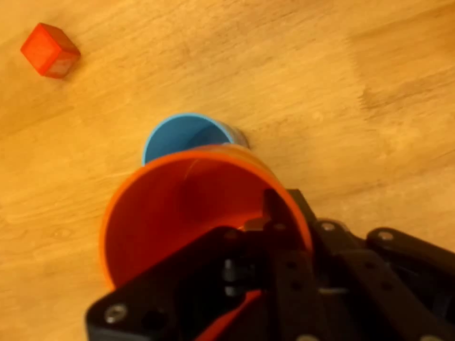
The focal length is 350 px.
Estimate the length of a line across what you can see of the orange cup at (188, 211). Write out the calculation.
Physical size ≈ 7.4 cm
Endpoints: (101, 228), (288, 192)
Size in pixels = √((288 - 101)² + (228 - 192)²) = 190 px
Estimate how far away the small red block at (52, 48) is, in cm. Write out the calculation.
Physical size ≈ 4.4 cm
Endpoints: (34, 67), (65, 35)
Size in pixels = √((65 - 34)² + (67 - 35)²) = 45 px
Depth = focal length × physical size / size in pixels = 350 × 4.4 / 45 = 34.2 cm
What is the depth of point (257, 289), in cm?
12.8
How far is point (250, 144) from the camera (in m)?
0.323
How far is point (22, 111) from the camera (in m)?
0.393
